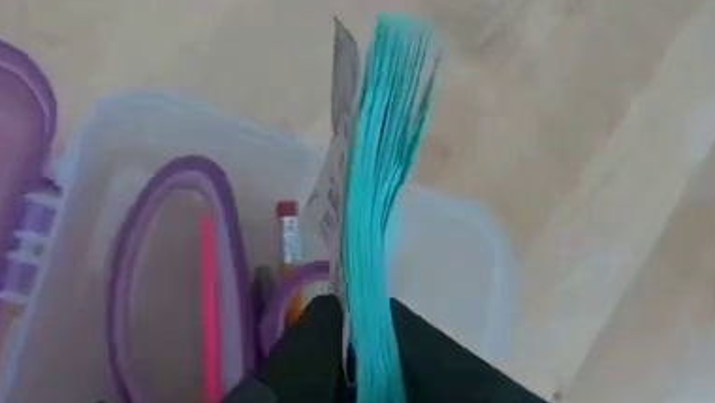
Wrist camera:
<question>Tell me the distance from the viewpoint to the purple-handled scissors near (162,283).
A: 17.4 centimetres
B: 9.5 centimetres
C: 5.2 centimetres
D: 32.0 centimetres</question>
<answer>A</answer>
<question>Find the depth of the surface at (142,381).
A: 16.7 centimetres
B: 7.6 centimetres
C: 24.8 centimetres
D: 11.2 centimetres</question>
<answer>A</answer>
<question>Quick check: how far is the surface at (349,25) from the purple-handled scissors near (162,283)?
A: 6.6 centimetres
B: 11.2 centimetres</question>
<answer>B</answer>
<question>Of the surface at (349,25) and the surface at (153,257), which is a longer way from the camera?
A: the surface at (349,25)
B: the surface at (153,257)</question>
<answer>A</answer>
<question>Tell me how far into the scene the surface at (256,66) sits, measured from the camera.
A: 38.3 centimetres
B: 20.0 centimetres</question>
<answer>B</answer>
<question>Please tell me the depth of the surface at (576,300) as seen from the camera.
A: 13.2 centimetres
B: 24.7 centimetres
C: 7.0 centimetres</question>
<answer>B</answer>
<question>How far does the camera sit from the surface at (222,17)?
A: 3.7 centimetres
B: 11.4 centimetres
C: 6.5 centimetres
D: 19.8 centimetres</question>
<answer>D</answer>
